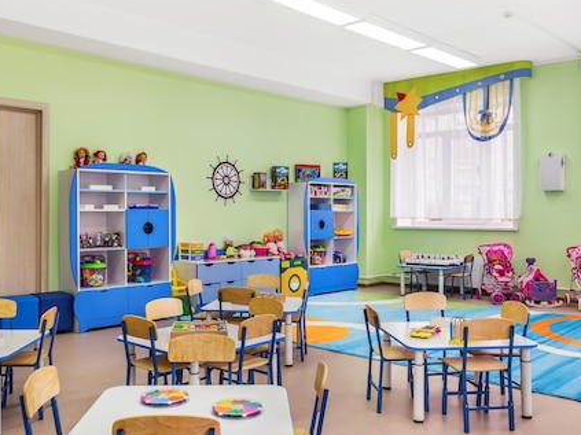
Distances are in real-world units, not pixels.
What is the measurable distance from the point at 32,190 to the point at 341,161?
6133 millimetres

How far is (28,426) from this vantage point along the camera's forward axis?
101 inches

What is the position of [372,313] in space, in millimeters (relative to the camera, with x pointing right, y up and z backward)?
(637, -746, -4749)

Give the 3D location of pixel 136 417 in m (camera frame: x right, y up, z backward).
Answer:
(-0.55, -0.72, -2.15)

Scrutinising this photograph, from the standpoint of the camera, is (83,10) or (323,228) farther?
(323,228)

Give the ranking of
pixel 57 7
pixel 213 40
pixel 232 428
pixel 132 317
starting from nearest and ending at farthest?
pixel 232 428 < pixel 132 317 < pixel 57 7 < pixel 213 40

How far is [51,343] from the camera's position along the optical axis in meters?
4.81

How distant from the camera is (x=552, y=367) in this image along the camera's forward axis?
19.4 ft

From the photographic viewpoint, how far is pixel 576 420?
14.7 feet

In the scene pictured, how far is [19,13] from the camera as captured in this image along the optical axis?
21.7ft

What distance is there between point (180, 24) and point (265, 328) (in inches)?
204

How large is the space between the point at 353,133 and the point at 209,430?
10192 mm

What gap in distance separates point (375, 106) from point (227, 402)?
9.79 m

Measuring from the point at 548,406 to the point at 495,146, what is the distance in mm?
6586

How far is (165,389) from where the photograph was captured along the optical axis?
2.94m

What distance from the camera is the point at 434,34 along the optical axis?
28.5 ft

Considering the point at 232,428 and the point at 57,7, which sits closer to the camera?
the point at 232,428

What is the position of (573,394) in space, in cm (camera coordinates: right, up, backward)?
(231, -145, -505)

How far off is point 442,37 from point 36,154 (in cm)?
578

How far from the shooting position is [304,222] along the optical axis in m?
10.6

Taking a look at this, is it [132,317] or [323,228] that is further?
[323,228]

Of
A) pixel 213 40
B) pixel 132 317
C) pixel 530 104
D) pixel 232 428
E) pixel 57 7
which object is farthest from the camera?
pixel 530 104

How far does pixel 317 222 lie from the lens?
10.8 m
